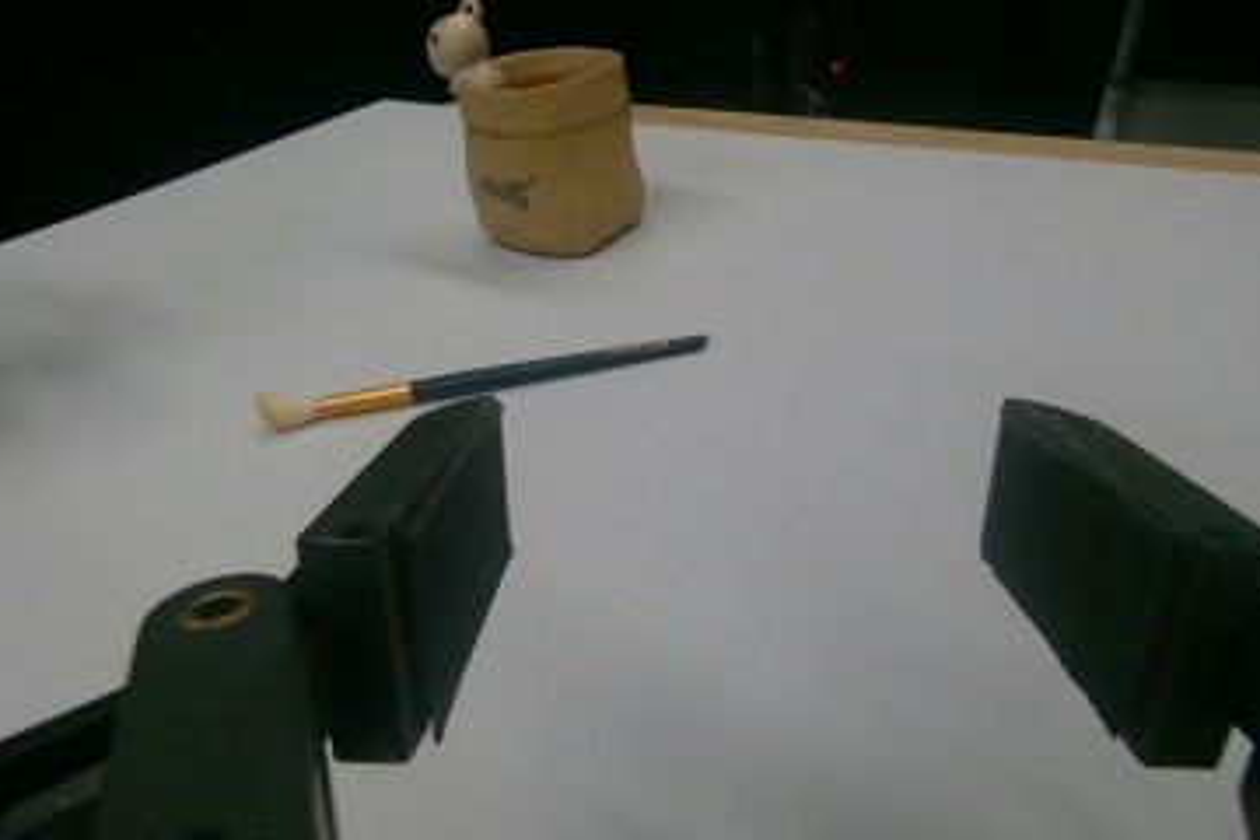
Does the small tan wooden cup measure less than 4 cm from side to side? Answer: no
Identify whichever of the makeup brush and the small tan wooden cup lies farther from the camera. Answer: the small tan wooden cup
